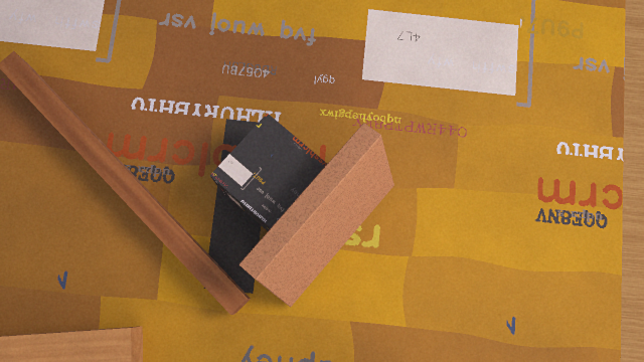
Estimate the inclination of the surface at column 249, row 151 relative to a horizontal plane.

0 deg

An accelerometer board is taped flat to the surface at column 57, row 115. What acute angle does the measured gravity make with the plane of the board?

90 deg

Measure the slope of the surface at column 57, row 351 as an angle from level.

0 deg

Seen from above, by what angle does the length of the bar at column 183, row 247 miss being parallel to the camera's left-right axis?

46 deg

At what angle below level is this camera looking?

79 deg

